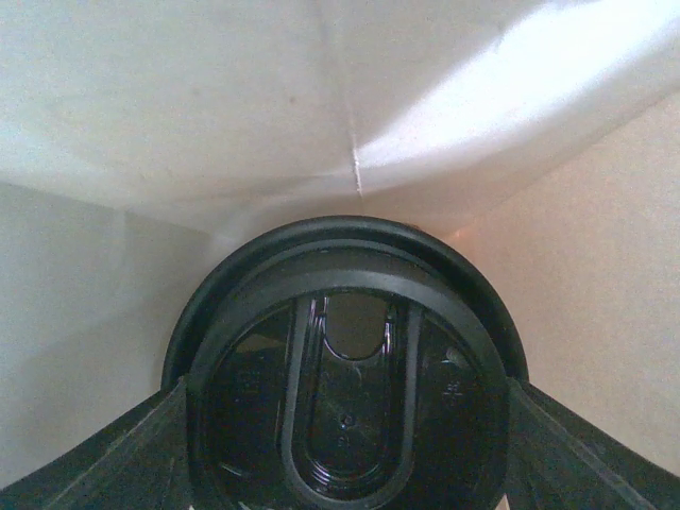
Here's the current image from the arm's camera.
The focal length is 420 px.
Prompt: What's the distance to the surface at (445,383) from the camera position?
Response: 0.088 m

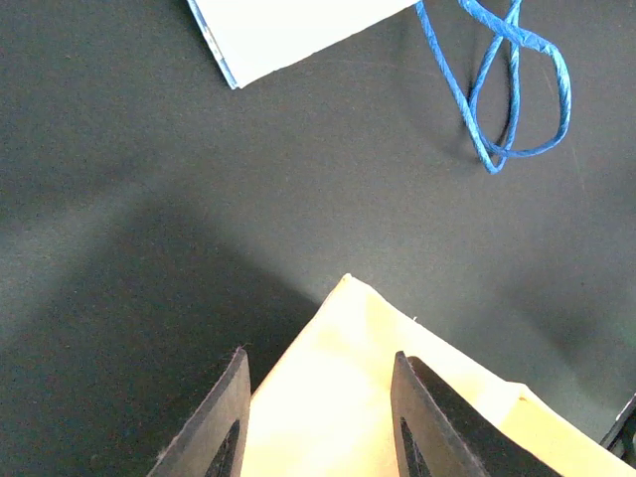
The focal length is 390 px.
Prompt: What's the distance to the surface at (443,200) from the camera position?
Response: 0.217 m

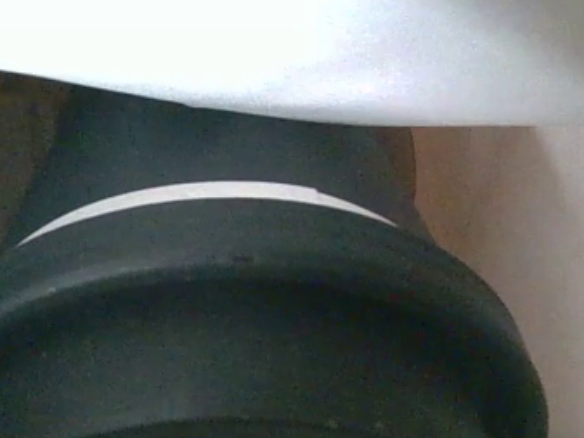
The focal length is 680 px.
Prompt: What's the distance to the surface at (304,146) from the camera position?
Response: 0.091 m

